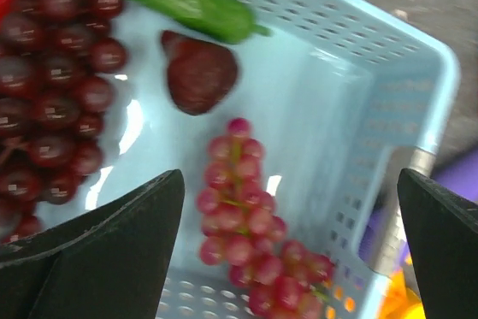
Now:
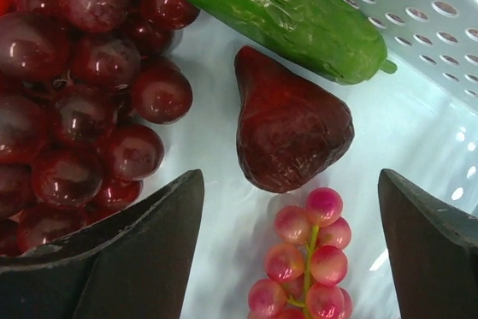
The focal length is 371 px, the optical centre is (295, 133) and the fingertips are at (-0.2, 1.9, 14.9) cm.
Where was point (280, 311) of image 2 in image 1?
[219, 205]
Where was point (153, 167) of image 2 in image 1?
[111, 101]
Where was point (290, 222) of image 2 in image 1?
[218, 146]
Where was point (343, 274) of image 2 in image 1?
[259, 174]
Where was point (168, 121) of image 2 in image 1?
[116, 71]
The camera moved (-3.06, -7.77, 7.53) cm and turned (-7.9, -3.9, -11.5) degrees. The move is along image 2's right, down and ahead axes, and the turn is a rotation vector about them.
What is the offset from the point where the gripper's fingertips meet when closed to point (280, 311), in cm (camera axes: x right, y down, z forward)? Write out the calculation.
In image 1: (219, 205)
Lens distortion: small
With the camera's turn undone = (219, 205) rotated by (7.9, 3.9, 11.5) degrees = (238, 139)
Disparity in y = 139 - 311 = -172 px
Pixels from centre = 139 - 133 = 6 px
Depth = (focal length × move down - pixels from centre × move ahead) / disparity = (371 × (-7.77) - 6 × 7.53) / (-172) = (-2882.67 - 45.18) / (-172) = -2927.85 / (-172) = 17.0 cm
Right of the camera = (x - centre x) × depth / focal length = (280 - 295) × 17.0 / 371 = -0.7 cm
Down from the camera = (y - centre y) × depth / focal length = (311 - 133) × 17.0 / 371 = 8.2 cm
Offset = (right, down, depth) - fingertips = (-0.7, 8.2, 17.0) - (-0.2, 1.9, 14.9) = (-0.5, 6.3, 2.1) cm
If I closed now, would that point be between the fingertips? no
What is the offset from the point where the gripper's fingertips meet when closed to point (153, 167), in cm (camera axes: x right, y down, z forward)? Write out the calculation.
In image 1: (111, 101)
Lens distortion: small
With the camera's turn undone = (111, 101) rotated by (7.9, 3.9, 11.5) degrees = (152, 17)
Disparity in y = 17 - 167 = -150 px
Pixels from centre = 17 - 133 = -116 px
Depth = (focal length × move down - pixels from centre × move ahead) / disparity = (371 × (-7.77) - (-116) × 7.53) / (-150) = (-2882.67 - (-873.48)) / (-150) = -2009.19 / (-150) = 13.4 cm
Right of the camera = (x - centre x) × depth / focal length = (153 - 295) × 13.4 / 371 = -5.1 cm
Down from the camera = (y - centre y) × depth / focal length = (167 - 133) × 13.4 / 371 = 1.2 cm
Offset = (right, down, depth) - fingertips = (-5.1, 1.2, 13.4) - (-0.2, 1.9, 14.9) = (-4.9, -0.7, -1.5) cm
If I closed now, would that point be between the fingertips? maybe
